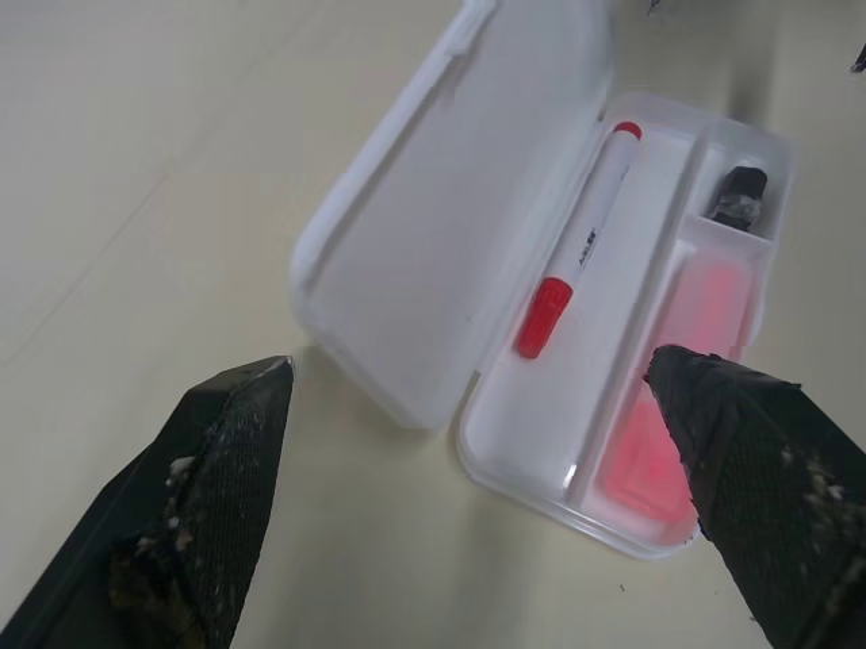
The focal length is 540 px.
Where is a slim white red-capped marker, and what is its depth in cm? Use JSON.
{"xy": [578, 239], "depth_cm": 22.2}
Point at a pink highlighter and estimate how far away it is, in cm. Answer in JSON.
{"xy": [696, 304], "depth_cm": 21.6}
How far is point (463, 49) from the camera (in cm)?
15.5
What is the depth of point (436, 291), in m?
0.181
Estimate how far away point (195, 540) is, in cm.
6.3
